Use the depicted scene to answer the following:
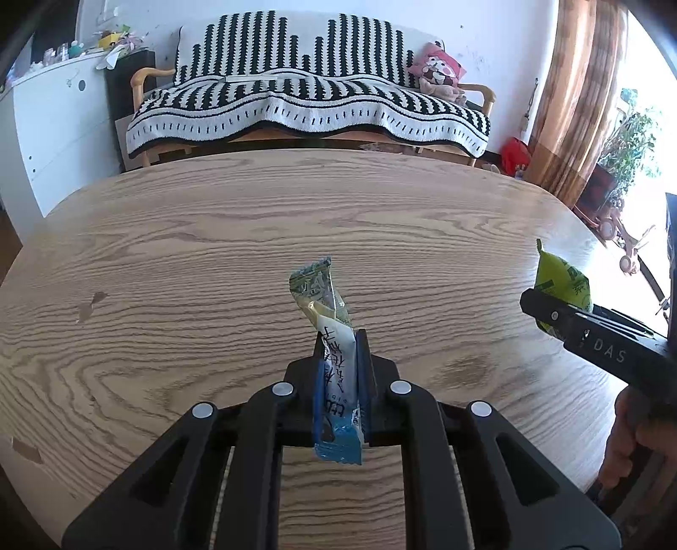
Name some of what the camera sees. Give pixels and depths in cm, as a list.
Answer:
- thin blue-and-white snack wrapper (334, 372): 9.3 cm

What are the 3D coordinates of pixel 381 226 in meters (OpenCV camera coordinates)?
(0.044, -0.050, 0.262)

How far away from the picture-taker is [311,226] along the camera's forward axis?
0.25 metres

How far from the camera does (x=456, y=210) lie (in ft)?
1.02

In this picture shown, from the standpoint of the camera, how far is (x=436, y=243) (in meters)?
0.26

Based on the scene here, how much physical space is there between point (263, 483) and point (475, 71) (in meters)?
2.25

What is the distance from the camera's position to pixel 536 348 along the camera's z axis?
17.9 cm

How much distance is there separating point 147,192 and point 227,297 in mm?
235

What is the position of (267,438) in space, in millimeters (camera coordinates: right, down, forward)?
(-18, 41, 54)

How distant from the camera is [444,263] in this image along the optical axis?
0.778ft

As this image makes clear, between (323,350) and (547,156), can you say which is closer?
(323,350)

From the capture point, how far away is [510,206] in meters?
0.36

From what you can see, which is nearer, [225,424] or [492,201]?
[225,424]

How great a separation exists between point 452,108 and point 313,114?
0.63 metres

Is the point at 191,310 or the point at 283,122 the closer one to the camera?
the point at 191,310

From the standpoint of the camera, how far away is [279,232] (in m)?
0.24

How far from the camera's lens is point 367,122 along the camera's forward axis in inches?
35.04

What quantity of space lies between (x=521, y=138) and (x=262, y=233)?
2.63 m
